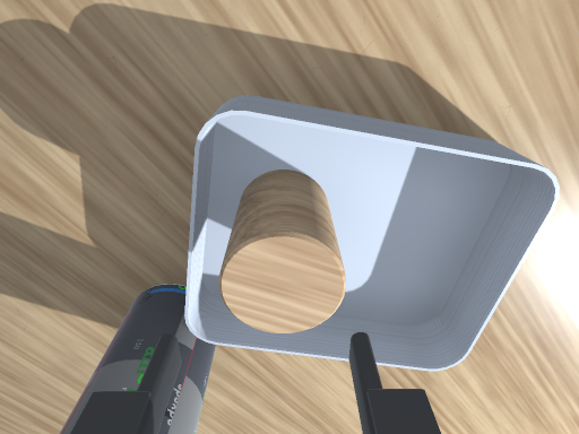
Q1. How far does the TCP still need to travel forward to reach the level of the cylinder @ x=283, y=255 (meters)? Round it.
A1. 0.03 meters

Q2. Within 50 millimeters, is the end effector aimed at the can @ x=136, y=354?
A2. no

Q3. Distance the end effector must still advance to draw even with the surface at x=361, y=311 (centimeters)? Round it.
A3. 11 centimeters

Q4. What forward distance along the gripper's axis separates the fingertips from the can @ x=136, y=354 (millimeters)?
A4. 48 millimeters

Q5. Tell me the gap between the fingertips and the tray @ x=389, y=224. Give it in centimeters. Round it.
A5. 13 centimeters

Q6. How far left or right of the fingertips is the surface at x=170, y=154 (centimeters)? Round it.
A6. left 6 centimeters

